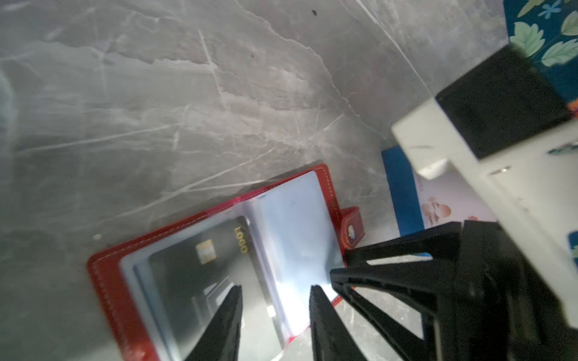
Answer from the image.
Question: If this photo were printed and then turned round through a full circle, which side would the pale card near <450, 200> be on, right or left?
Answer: Right

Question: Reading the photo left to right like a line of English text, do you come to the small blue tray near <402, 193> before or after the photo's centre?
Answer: After

